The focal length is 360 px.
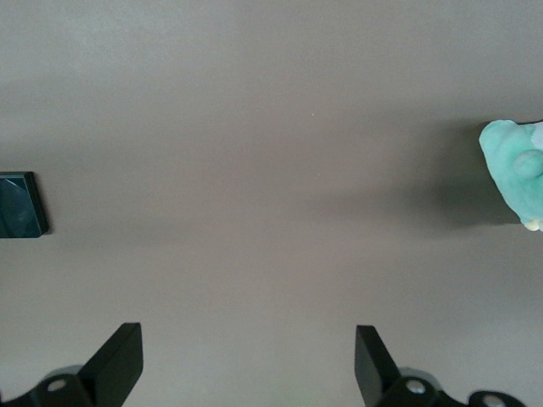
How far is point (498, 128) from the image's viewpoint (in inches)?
14.65

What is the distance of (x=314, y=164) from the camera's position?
1.379 ft

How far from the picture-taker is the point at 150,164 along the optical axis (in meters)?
0.43

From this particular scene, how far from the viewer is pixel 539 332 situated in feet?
1.61

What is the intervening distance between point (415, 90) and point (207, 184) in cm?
25.6

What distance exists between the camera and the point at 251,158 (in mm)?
421

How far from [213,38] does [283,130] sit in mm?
121

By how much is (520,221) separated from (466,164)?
10.5 cm

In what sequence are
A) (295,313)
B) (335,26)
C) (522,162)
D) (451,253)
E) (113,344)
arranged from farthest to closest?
(295,313), (451,253), (335,26), (522,162), (113,344)

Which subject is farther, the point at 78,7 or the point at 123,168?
the point at 123,168

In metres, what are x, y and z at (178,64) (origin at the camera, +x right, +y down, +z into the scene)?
(-0.099, -0.149, 0.387)

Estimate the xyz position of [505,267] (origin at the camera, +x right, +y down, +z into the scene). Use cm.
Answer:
(29.9, 8.2, 45.8)

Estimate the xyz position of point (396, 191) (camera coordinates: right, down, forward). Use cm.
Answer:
(14.8, -1.4, 42.7)

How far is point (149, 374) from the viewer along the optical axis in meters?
0.56

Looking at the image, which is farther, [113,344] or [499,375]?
[499,375]

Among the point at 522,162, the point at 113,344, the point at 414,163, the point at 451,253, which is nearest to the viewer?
the point at 113,344

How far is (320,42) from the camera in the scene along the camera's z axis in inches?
14.63

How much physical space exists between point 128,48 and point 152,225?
0.21m

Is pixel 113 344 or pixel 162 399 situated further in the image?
pixel 162 399

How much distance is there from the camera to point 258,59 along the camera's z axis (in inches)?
15.00

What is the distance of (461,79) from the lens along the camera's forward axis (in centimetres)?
37.7

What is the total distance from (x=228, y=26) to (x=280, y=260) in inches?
11.00

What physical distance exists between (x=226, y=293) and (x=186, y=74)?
28.2 centimetres
